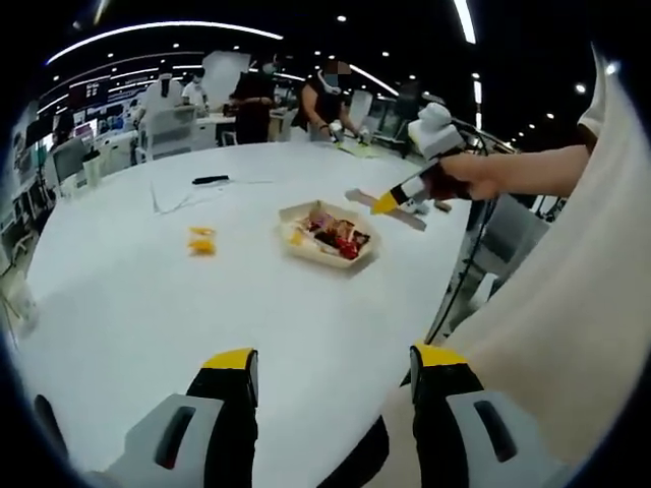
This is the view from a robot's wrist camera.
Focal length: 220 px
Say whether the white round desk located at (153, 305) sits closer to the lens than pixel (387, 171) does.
yes
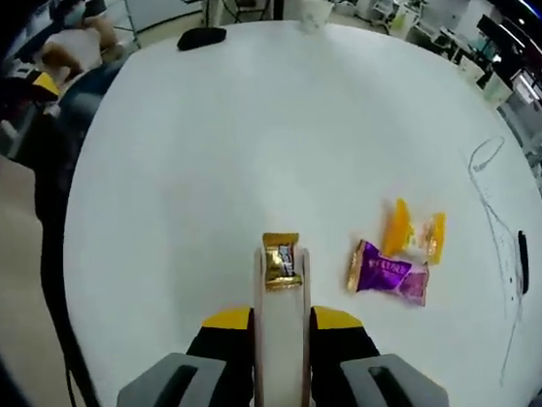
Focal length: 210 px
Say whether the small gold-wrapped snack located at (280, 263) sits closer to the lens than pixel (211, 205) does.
yes
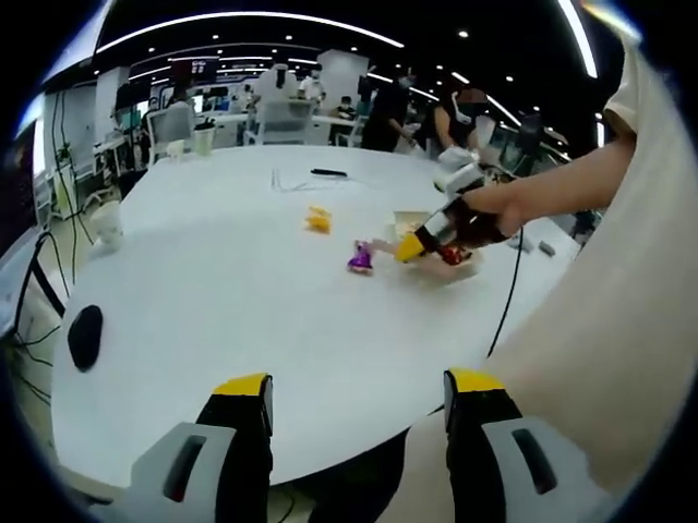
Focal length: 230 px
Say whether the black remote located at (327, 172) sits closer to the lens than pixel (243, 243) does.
no
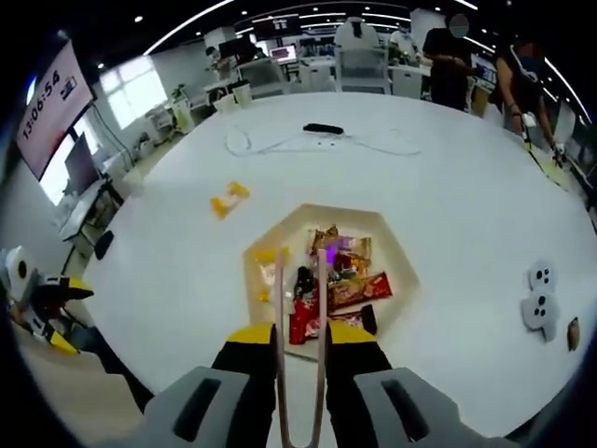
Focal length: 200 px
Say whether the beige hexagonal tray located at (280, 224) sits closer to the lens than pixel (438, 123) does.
yes
